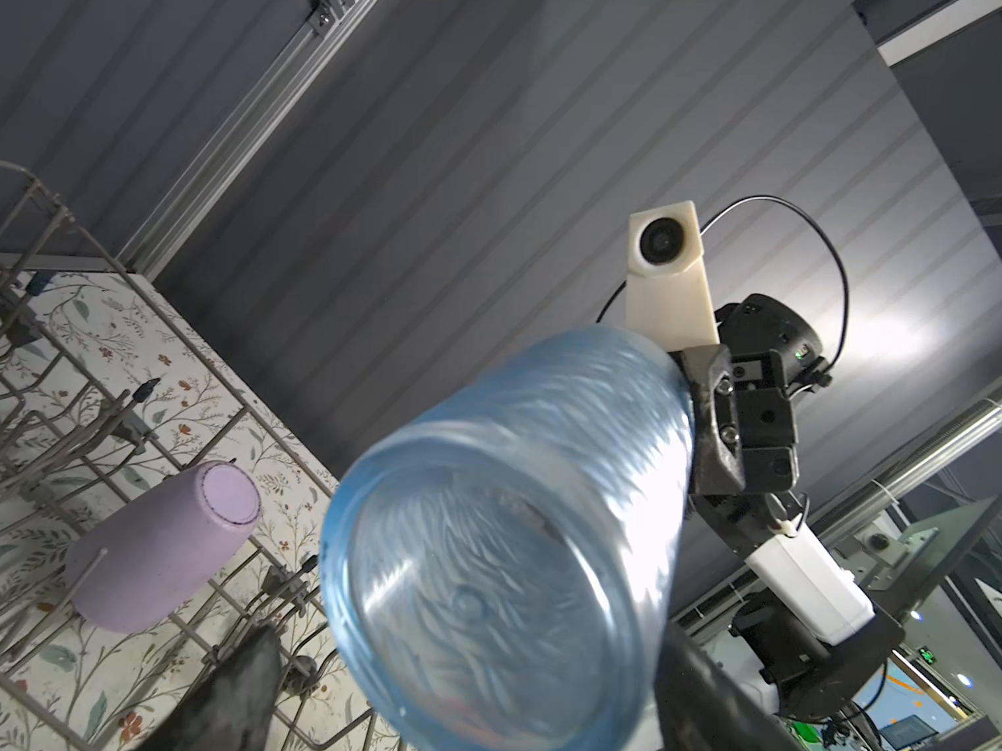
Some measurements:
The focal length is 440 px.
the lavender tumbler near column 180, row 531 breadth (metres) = 0.069
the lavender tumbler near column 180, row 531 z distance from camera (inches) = 10.9
